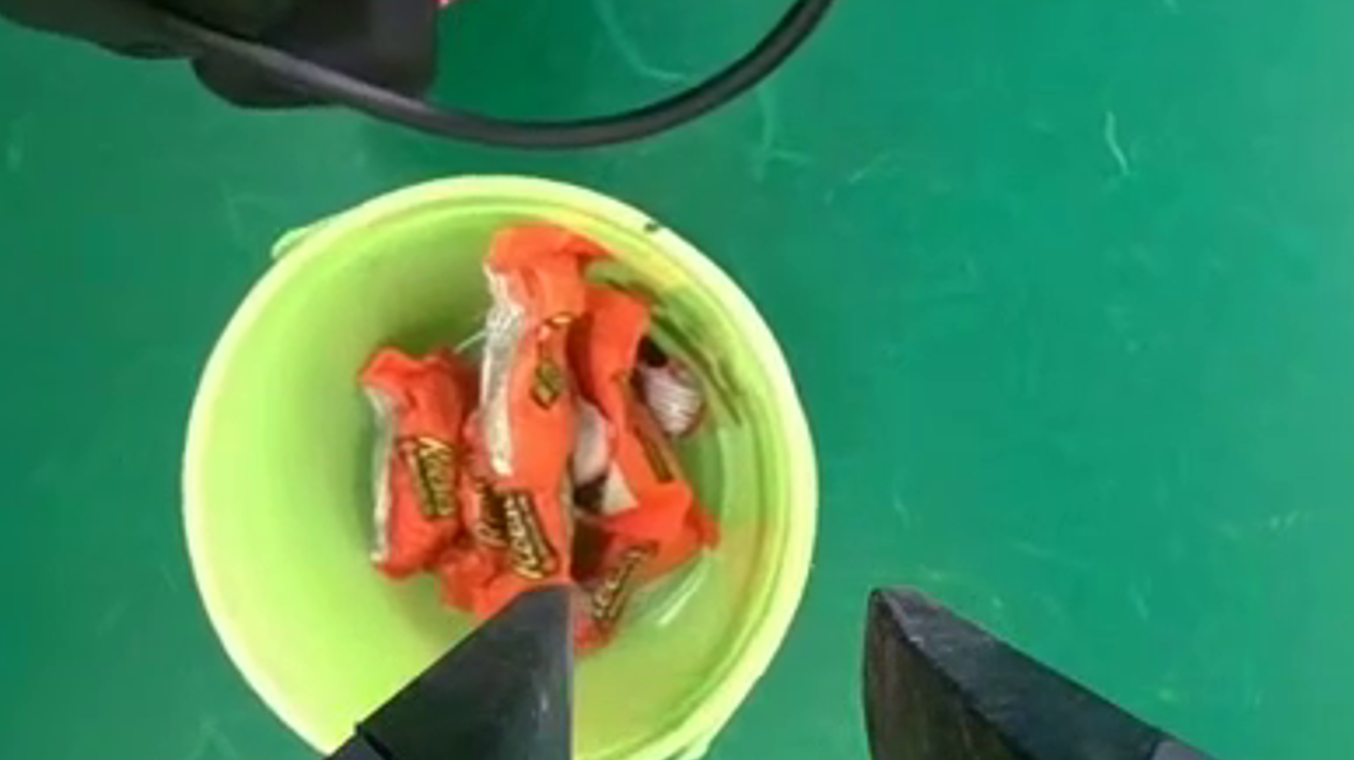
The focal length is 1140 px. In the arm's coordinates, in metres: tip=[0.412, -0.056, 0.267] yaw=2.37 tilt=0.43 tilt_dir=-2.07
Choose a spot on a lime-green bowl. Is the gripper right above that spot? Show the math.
Lime-green bowl: at (330, 628)
Going straight down, the gripper lands at: (766, 578)
Gap right in the picture: about -0.115 m
Gap up in the picture: about -0.015 m
Picture right, in the arm's axes = (cos(yaw), sin(yaw)) = (cos(2.37), sin(2.37)) = (-0.717, 0.697)
Picture up, in the arm's axes = (-sin(yaw), cos(yaw)) = (-0.697, -0.717)
Move = gap right * picture right + gap up * picture up = -0.115 * (-0.717, 0.697) + (-0.015) * (-0.697, -0.717) = (0.093, -0.069) m
Target = tip + move = (0.412, -0.056) + (0.093, -0.069) = (0.505, -0.125) m
Distance to move = sqrt(0.093^2 + (-0.069)^2) = 0.116 m
Lined up (within 0.02 m)? 0.116 >= 0.02, so no
